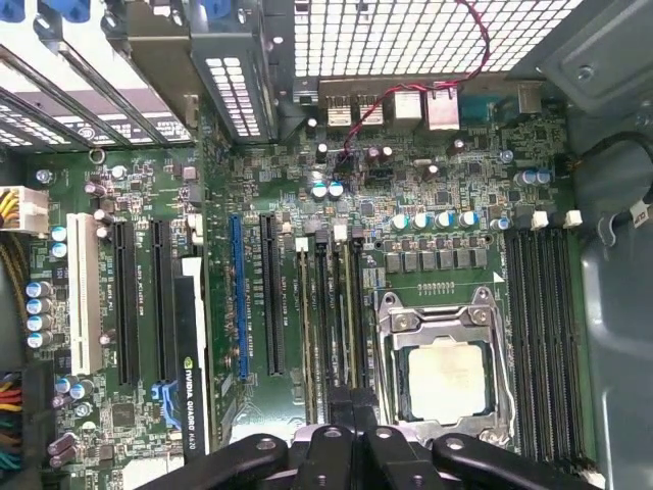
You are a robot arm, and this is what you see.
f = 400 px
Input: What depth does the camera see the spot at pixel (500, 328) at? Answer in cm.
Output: 23.8
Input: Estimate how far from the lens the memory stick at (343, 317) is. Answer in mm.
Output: 231
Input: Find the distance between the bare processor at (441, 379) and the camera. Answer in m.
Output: 0.227
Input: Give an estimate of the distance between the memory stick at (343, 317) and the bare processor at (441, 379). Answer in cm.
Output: 6.5
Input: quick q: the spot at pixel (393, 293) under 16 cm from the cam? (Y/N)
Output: N.
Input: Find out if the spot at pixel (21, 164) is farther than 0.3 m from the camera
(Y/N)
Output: N.
